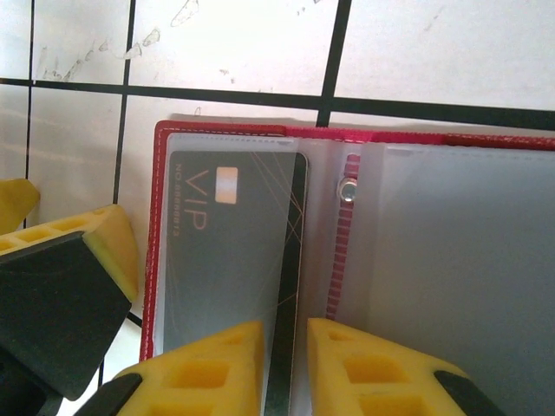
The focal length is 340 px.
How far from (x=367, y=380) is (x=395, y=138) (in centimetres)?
5.6

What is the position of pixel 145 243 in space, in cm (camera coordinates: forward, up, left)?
(14.7, -1.4, 5.7)

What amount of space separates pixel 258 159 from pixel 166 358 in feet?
0.194

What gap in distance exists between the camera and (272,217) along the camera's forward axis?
3.99 inches

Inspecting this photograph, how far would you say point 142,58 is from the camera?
0.466ft

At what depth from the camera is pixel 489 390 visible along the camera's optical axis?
7.6 centimetres

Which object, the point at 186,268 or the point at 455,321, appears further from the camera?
the point at 186,268

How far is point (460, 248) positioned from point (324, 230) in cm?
3.3

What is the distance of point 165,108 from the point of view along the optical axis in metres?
0.136

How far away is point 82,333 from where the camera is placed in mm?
115

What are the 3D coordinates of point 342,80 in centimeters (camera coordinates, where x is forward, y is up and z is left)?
(9.4, 3.6, -1.8)

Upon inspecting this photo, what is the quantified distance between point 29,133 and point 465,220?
0.796ft

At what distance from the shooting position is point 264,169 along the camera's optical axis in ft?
0.335

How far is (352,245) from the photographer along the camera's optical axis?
0.089 metres

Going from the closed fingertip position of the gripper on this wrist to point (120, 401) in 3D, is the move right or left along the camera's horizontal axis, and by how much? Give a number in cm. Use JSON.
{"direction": "left", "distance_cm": 2.8}

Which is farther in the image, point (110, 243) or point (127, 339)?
point (127, 339)

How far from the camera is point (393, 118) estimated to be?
0.086 meters

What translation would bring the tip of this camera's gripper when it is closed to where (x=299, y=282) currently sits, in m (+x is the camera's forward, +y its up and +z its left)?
(0.005, 0.014, -0.004)

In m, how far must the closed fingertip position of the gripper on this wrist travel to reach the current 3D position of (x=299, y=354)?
0.011

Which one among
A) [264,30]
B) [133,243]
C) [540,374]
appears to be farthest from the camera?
[133,243]

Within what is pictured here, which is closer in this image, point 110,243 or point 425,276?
point 425,276

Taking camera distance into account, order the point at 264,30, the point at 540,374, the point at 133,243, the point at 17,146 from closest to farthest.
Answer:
1. the point at 540,374
2. the point at 264,30
3. the point at 133,243
4. the point at 17,146

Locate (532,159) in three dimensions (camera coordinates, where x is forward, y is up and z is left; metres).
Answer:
(0.070, 0.011, -0.052)

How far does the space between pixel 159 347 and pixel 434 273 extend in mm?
104

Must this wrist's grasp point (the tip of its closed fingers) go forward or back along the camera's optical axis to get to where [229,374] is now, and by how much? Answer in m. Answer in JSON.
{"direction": "back", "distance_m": 0.029}

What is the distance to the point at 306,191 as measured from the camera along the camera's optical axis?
3.76 inches
